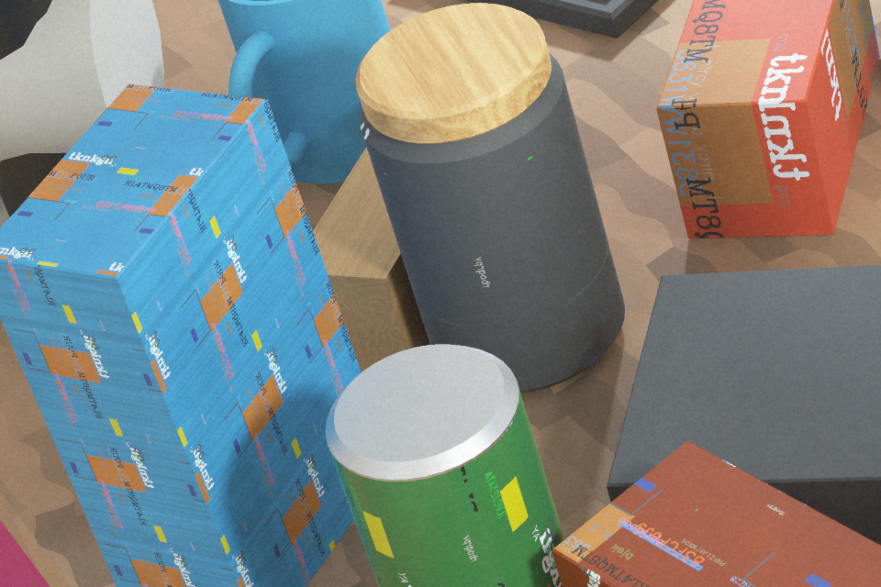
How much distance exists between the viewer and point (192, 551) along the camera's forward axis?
1078 mm

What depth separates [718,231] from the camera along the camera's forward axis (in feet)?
4.00

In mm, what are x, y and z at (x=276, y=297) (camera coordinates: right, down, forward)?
(-59, 1, 1076)

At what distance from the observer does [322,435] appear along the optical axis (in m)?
1.11

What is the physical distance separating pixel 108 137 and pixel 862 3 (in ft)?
1.19

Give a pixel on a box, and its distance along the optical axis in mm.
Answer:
(766,114), 1173 mm

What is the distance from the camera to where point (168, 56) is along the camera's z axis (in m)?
1.44

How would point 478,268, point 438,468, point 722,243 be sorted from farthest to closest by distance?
point 722,243, point 478,268, point 438,468

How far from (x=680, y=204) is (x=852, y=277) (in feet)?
0.43

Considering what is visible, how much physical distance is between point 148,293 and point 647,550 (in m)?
0.19

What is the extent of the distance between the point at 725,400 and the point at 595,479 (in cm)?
8.3

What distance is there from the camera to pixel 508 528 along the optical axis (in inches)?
39.05

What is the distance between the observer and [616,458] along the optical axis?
1.05 metres

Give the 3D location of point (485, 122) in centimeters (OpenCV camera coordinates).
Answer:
(1.6, -6.2, 109.5)

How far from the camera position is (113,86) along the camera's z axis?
1231mm

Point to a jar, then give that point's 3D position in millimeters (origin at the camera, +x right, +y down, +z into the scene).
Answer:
(490, 191), at (18, -38, 1108)

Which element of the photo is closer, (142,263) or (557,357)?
(142,263)

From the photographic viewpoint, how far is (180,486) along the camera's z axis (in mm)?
1054
